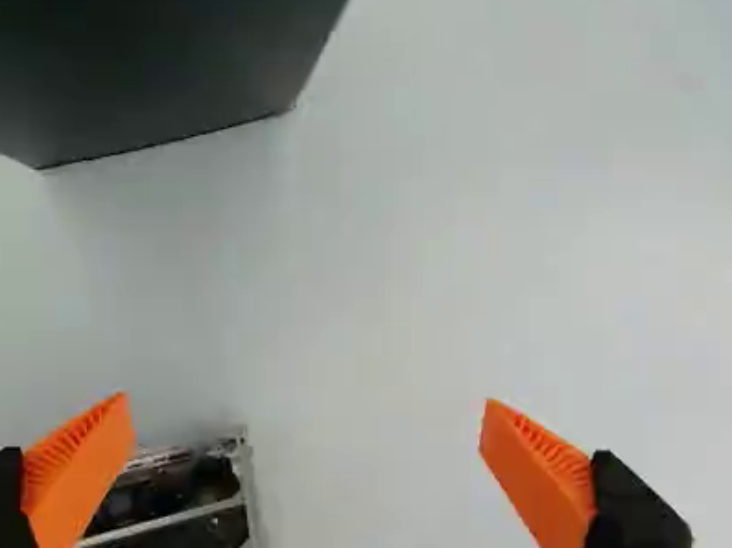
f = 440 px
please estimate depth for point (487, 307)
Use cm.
about 100.3cm
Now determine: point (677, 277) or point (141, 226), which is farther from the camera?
point (677, 277)
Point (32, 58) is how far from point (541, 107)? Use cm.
about 94.0cm
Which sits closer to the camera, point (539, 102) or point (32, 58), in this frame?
point (32, 58)
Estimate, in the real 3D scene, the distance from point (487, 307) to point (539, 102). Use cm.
about 44.7cm
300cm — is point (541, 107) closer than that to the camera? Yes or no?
yes
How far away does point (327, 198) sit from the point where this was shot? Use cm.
about 87.2cm
